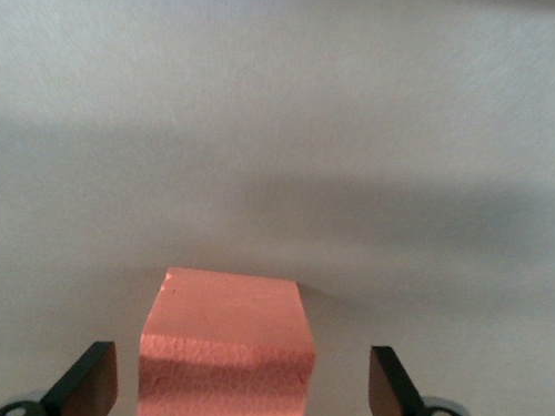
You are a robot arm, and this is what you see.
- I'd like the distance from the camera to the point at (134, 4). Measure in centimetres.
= 17.0
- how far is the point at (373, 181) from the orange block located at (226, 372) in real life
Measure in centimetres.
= 10.3
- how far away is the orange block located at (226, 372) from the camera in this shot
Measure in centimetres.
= 14.3
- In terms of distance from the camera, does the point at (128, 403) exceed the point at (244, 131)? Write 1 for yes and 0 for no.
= 1
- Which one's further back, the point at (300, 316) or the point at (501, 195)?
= point at (501, 195)
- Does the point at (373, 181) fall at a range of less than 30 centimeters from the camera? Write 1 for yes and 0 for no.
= 1
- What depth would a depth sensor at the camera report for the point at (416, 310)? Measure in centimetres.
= 21.0
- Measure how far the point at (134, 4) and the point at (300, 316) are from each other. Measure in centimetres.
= 14.0
